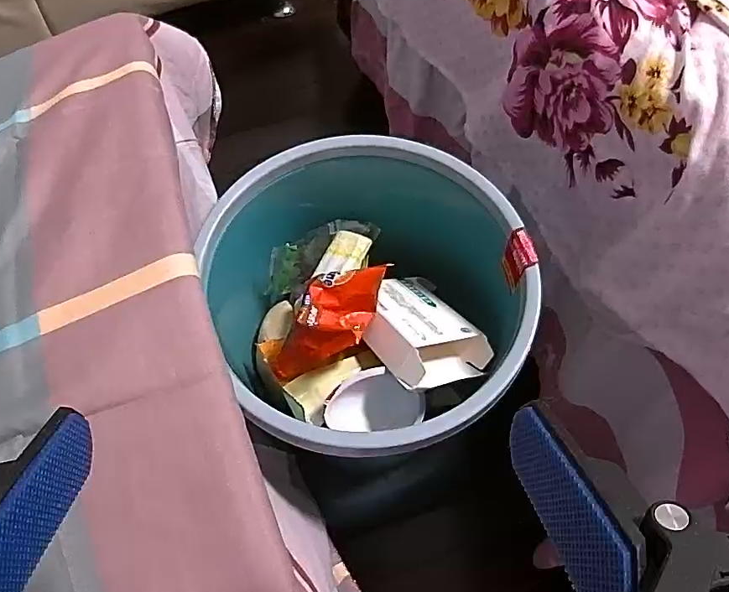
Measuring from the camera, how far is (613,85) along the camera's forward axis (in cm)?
30.3

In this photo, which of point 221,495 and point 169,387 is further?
point 169,387

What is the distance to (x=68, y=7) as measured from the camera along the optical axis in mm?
898

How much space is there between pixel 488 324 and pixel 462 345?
0.048 m

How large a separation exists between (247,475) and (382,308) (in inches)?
7.58

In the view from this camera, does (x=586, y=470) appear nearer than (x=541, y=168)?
Yes

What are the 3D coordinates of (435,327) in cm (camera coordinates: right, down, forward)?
(5.1, 2.2, 36.6)

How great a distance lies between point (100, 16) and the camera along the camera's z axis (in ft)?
3.137

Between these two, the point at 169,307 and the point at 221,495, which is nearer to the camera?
the point at 221,495

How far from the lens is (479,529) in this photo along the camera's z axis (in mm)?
649

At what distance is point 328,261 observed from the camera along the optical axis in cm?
41.9

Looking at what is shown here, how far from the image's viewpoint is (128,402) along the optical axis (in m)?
0.233

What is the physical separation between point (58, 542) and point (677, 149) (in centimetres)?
40.7

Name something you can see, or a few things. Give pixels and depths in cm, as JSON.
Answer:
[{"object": "red sticker", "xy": [520, 253], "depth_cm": 33.8}, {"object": "teal trash bin", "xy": [368, 194], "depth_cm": 41.8}, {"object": "orange snack wrapper", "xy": [330, 317], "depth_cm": 35.4}, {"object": "bed", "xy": [686, 60], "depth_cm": 26.2}, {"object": "white carton", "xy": [423, 333], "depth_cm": 35.9}, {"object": "white round lid", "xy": [372, 406], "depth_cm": 35.9}]

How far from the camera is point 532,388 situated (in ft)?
2.019

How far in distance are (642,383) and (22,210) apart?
0.473 meters

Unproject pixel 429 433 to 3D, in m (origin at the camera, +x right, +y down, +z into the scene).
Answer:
(0.037, 0.077, 0.281)

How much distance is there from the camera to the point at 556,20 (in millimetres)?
330
